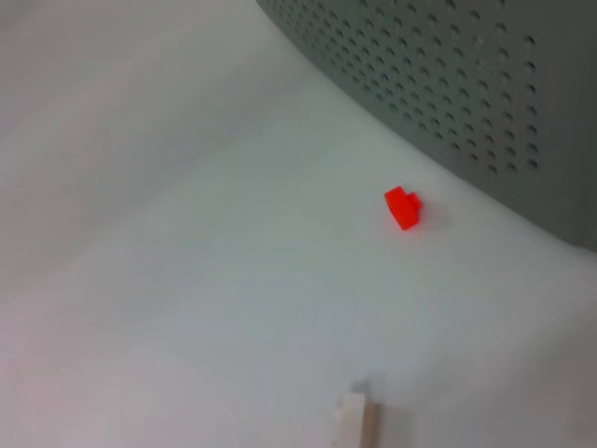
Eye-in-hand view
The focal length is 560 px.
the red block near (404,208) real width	1.7cm
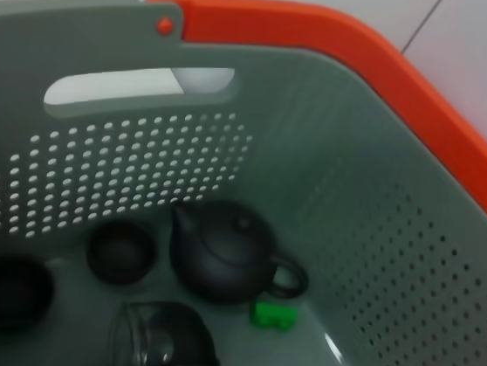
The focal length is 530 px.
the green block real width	1.7cm
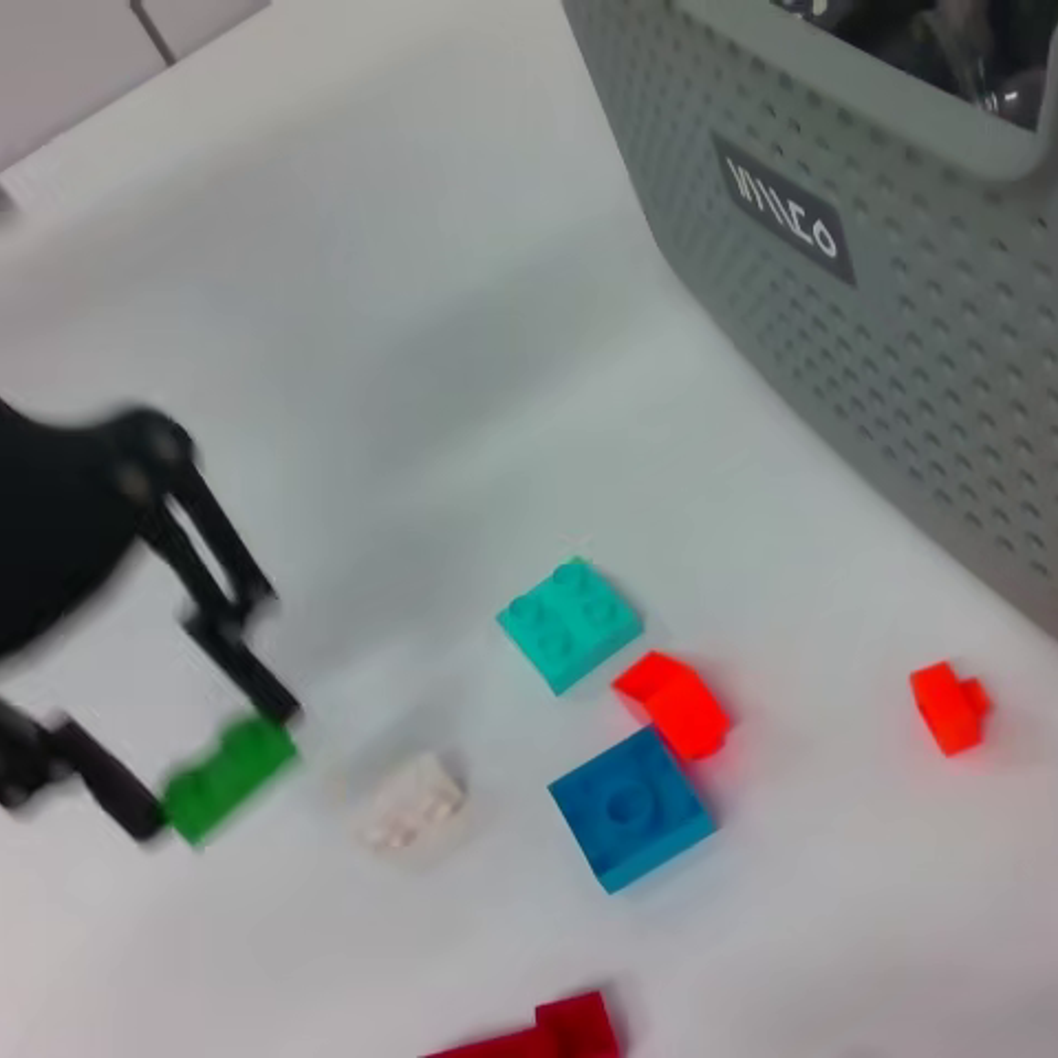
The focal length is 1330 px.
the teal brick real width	3.2cm
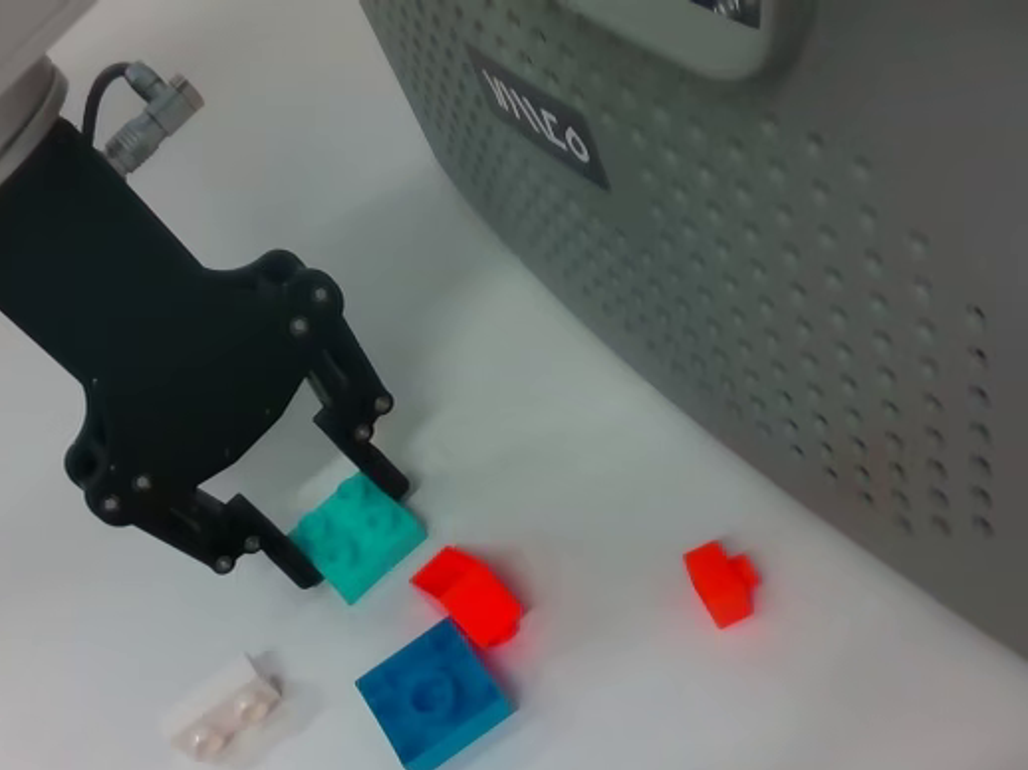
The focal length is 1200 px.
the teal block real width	3.1cm
